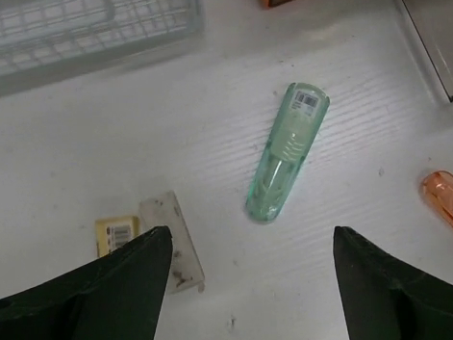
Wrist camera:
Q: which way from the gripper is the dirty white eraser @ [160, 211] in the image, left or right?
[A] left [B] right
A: A
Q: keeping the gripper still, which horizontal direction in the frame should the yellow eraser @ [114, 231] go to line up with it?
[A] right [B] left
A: A
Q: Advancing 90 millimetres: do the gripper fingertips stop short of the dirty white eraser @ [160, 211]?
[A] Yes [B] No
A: B
